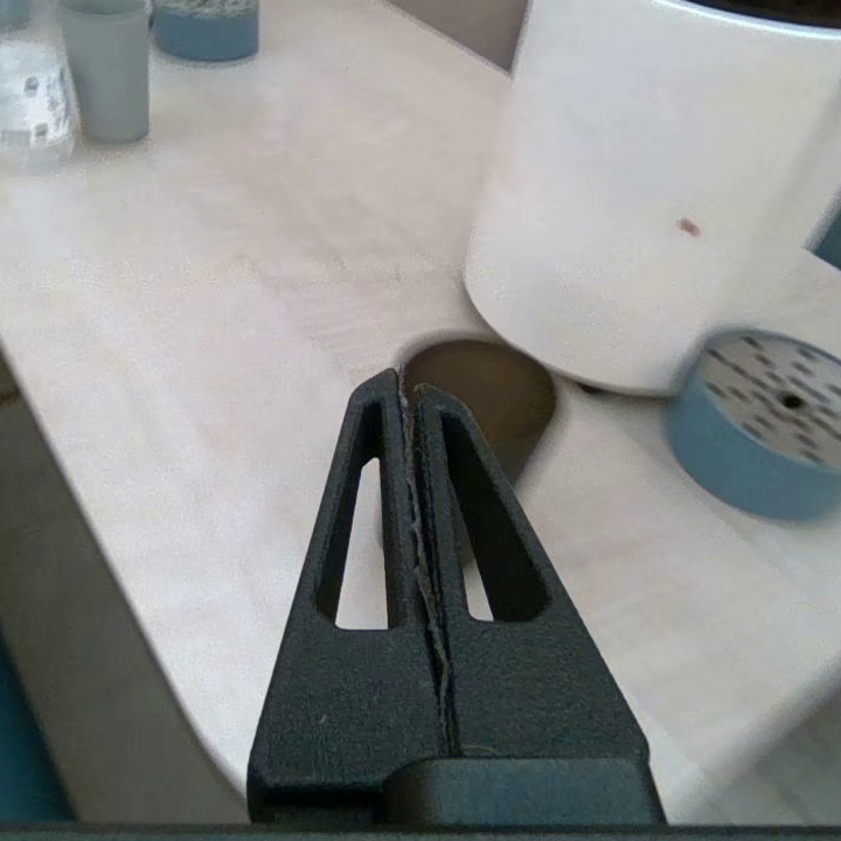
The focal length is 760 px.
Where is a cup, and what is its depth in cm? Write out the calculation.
Position in the image: (99, 56)
Edge pixels: (71, 72), (147, 71)
Size in the image = sqrt((147 - 71)^2 + (72 - 71)^2) = 76 px
Physical size: about 6.7 cm
Depth = focal length * physical size / size in the image = 760 * 6.7 / 76 = 67.0 cm
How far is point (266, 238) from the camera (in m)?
0.65
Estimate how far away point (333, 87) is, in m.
0.89
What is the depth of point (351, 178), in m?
0.73
